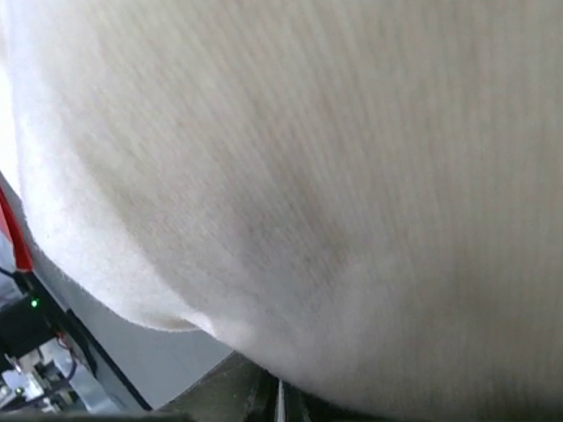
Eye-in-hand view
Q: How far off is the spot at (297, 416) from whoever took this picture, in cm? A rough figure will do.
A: Approx. 7 centimetres.
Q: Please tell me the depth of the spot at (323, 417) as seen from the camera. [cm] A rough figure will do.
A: Approx. 7 centimetres.
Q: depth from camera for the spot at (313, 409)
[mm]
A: Approx. 74 millimetres.
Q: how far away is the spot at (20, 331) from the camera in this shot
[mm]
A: Approx. 593 millimetres.
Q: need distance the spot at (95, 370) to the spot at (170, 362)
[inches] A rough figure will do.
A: Approx. 14 inches.
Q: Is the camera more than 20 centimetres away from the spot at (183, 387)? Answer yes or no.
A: Yes.
